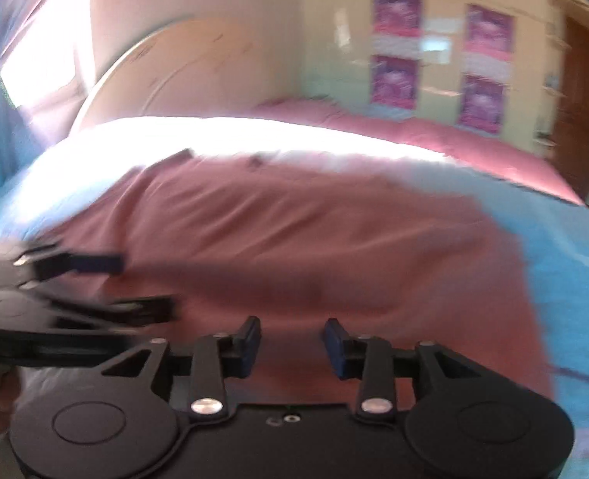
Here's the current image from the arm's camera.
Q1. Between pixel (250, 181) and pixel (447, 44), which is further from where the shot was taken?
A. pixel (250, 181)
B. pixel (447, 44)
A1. B

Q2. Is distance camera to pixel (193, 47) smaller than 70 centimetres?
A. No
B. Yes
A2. A

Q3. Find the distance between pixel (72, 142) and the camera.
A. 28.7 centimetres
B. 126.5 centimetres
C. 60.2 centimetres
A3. C

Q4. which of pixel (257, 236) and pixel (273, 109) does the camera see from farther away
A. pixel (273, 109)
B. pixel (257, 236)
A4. A

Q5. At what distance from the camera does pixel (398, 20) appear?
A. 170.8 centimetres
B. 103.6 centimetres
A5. A

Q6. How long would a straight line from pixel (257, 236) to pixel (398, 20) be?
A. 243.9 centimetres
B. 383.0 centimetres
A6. A

